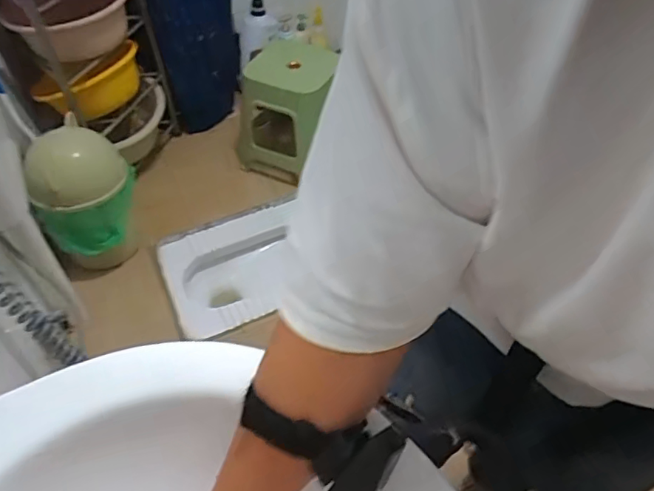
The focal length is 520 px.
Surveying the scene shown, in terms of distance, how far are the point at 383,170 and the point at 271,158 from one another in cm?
148.6

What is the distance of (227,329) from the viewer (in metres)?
1.378

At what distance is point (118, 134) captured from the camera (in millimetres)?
1552

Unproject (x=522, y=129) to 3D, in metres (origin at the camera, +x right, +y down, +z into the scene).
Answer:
(0.067, -0.040, 0.178)

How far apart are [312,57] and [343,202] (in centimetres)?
145.8

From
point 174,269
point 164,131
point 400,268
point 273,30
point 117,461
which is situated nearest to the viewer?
point 400,268

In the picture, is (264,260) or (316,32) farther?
(316,32)

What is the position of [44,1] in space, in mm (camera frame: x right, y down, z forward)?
(-661, -572, 1211)

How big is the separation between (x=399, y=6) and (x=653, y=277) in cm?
14.9

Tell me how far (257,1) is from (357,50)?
187.5 centimetres

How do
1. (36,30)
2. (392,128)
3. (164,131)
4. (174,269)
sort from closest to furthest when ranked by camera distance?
(392,128) → (36,30) → (174,269) → (164,131)

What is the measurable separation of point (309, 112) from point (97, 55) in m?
0.620

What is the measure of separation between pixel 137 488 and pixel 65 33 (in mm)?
1237

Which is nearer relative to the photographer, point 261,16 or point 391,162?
point 391,162

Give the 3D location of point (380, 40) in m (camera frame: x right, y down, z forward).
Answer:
(0.021, -0.079, 0.200)

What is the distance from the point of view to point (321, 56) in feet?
5.243

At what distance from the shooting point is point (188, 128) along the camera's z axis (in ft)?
6.226

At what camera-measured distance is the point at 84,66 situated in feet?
4.678

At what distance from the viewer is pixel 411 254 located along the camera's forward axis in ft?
0.825

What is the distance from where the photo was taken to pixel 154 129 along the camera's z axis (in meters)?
1.723

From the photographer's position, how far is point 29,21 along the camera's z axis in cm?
125.2

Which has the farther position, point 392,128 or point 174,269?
point 174,269

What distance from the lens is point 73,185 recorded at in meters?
1.279
